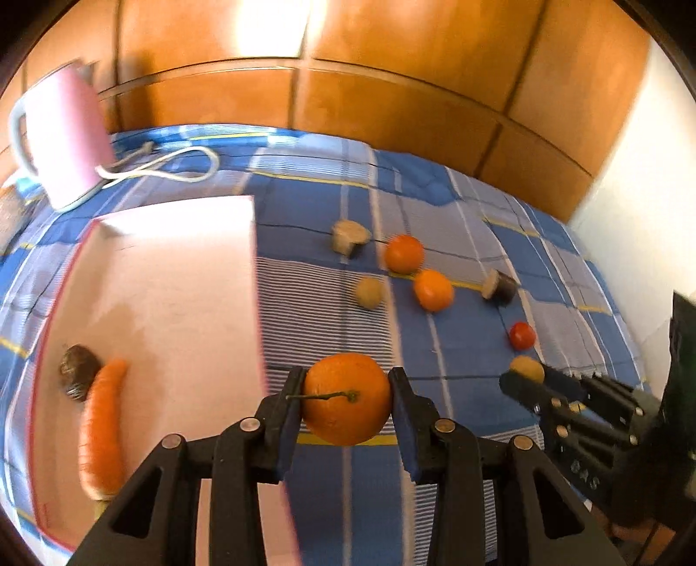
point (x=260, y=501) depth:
119mm
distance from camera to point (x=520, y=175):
464mm
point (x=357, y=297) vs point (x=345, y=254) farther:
Point (x=345, y=254)
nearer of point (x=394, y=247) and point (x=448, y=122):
Point (x=394, y=247)
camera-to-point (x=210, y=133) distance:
369mm
